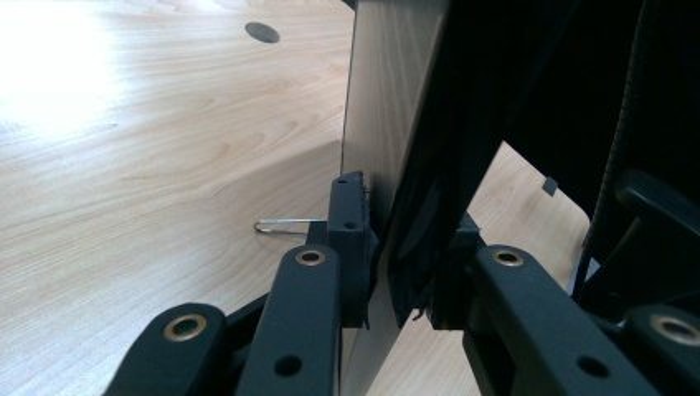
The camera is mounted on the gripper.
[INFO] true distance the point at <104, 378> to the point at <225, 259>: 10.3 centimetres
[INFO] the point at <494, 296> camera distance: 6.6 centimetres
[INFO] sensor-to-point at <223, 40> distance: 45.4 centimetres
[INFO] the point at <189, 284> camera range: 25.7 centimetres
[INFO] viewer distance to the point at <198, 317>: 6.3 centimetres
